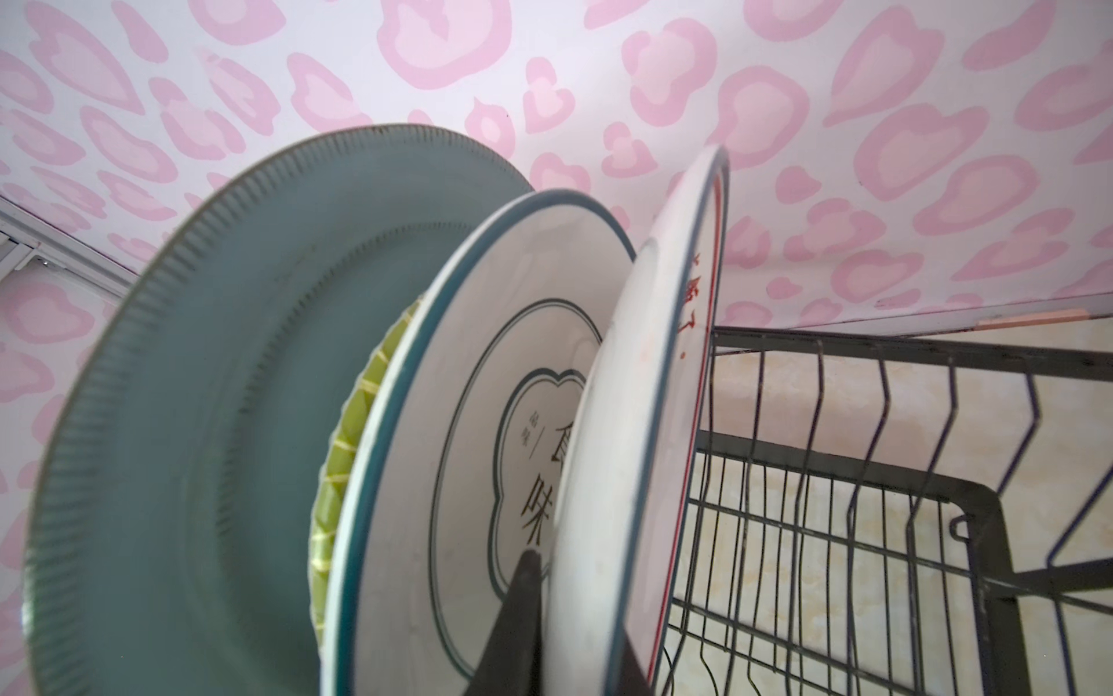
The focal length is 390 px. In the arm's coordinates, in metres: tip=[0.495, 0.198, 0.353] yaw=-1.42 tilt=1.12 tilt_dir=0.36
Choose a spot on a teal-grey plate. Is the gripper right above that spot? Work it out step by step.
Teal-grey plate: pixel (168, 593)
Where the gripper would land: (694, 620)
Gap right in the picture ≈ -0.070 m
Gap up in the picture ≈ -0.004 m
Picture right, in the arm's axes = (cos(yaw), sin(yaw)) = (cos(-1.42), sin(-1.42)) = (0.150, -0.989)
Picture up, in the arm's axes = (-sin(yaw), cos(yaw)) = (0.989, 0.150)
Move = gap right × picture right + gap up × picture up = -0.070 × (0.150, -0.989) + (-0.004) × (0.989, 0.150) = (-0.014, 0.069) m
New position = tip + move = (0.495, 0.198) + (-0.014, 0.069) = (0.481, 0.267) m
Length of the move = √((-0.014)² + 0.069²) = 0.070 m
Lined up (within 0.02 m)? 0.070 ≥ 0.02, so no
